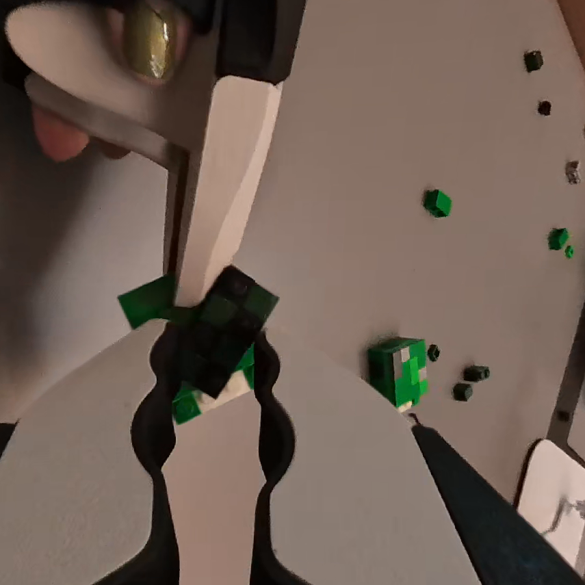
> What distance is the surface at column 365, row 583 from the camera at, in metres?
0.066 metres.
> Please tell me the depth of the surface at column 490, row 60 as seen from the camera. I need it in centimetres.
41.0 centimetres.
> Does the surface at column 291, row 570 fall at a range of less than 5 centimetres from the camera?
No.
